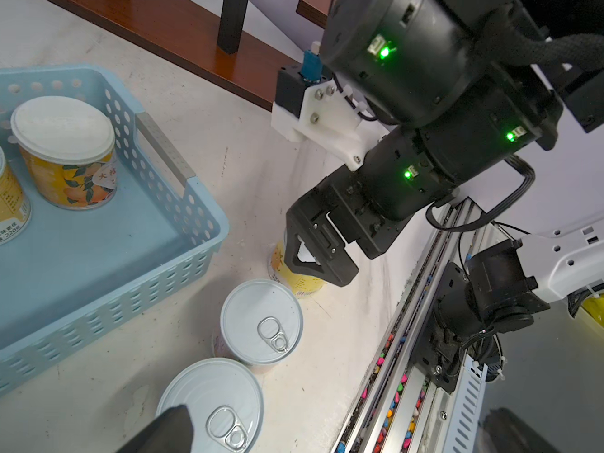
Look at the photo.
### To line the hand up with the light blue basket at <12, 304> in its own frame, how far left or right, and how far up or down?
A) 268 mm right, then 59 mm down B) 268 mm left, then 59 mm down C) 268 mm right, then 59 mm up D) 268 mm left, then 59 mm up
B

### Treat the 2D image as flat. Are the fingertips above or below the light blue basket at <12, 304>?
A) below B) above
A

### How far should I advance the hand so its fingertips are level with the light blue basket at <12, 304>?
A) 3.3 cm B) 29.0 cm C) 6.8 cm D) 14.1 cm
D

